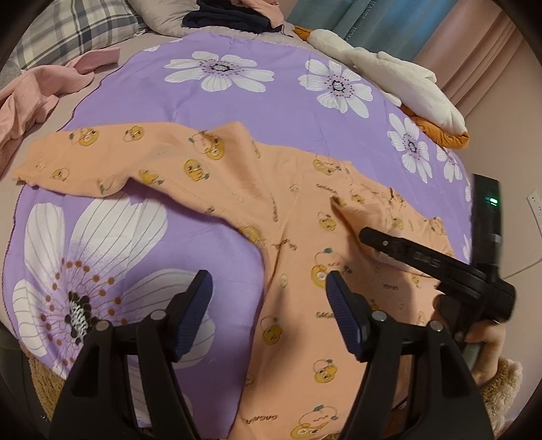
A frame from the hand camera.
In the comparison between the spot at pixel [182, 160] and the spot at pixel [193, 62], the closer to the camera is the spot at pixel [182, 160].
In the comparison between the spot at pixel [286, 177] and the spot at pixel [347, 169], the closer to the camera is the spot at pixel [286, 177].
In the comparison between the spot at pixel [432, 181] and the spot at pixel [282, 319], the closer to the camera is the spot at pixel [282, 319].
The range from the camera to the spot at pixel [218, 302] is 6 inches.
The Euclidean distance from the spot at pixel [182, 160] to the spot at pixel [193, 62] measures 13 inches.
